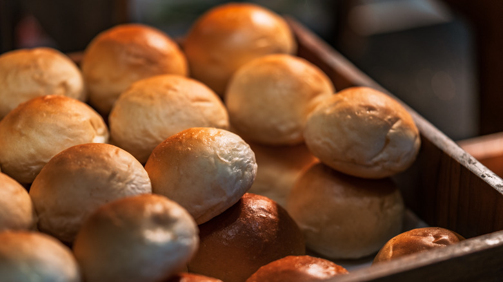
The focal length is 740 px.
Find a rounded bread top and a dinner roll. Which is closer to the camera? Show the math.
Rounded bread top: at (127, 61), depth ≈ 58.6 cm
Dinner roll: at (84, 185), depth ≈ 43.6 cm
Depths: 43.6 < 58.6
Closer: dinner roll
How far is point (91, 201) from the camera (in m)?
0.435
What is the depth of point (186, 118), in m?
0.521
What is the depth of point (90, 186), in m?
0.436
